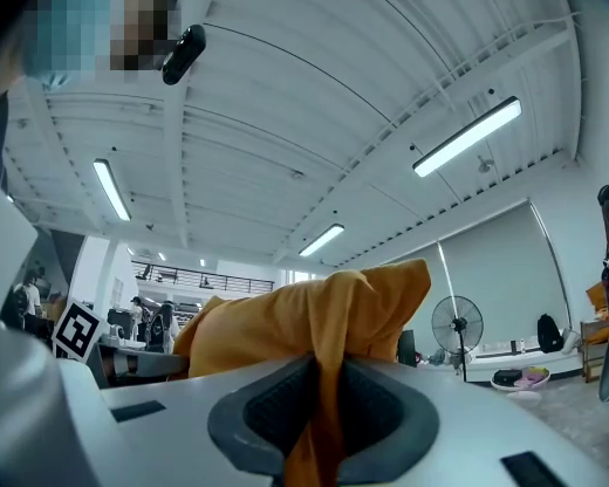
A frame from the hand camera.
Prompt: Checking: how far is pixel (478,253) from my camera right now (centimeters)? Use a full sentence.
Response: Pixel (478,253) sits 209.9 cm from the camera.

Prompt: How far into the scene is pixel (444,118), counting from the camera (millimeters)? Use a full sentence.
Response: From the viewpoint of this photo, pixel (444,118) is 1265 mm away.

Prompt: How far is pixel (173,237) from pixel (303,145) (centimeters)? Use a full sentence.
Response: The direct distance between pixel (173,237) and pixel (303,145) works out to 334.0 cm.

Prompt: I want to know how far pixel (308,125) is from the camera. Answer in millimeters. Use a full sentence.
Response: The camera sees pixel (308,125) at a depth of 1596 mm.

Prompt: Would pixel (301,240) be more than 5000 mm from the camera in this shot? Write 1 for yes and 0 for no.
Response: 0

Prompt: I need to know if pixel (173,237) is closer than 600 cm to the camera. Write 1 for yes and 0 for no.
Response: 1

